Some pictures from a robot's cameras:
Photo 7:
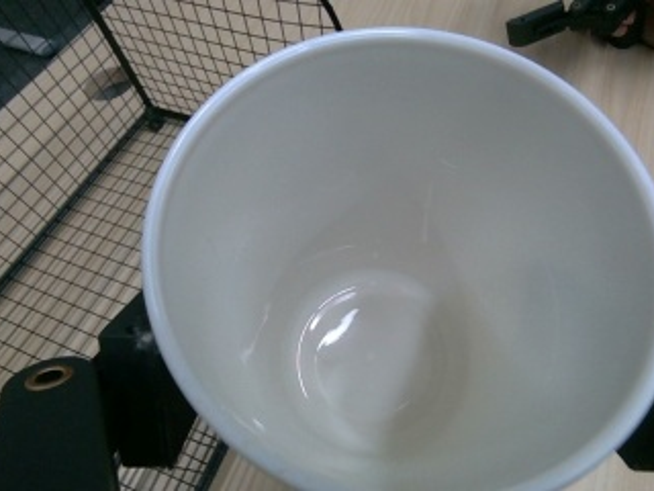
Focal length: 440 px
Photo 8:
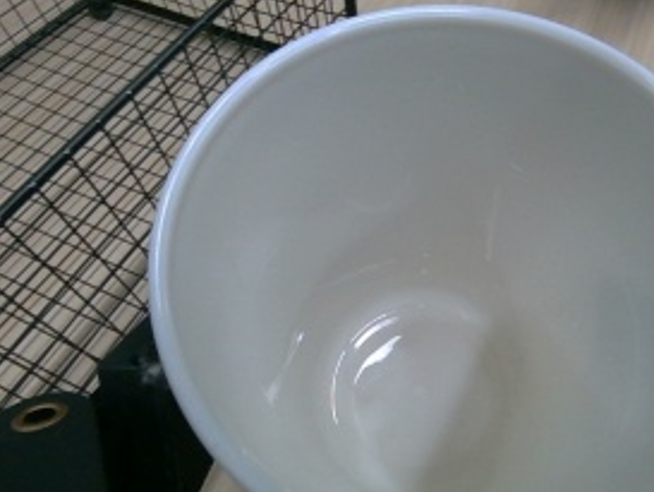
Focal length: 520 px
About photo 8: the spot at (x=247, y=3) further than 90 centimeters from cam No.
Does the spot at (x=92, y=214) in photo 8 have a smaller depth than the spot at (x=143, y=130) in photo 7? Yes.
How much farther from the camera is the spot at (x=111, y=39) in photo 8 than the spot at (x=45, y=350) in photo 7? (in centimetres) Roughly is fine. 6 centimeters.
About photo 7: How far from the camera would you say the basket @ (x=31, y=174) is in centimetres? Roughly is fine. Roughly 38 centimeters.
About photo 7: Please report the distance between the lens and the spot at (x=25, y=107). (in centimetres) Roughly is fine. Roughly 43 centimeters.
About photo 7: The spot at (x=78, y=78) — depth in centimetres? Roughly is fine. Roughly 45 centimeters.
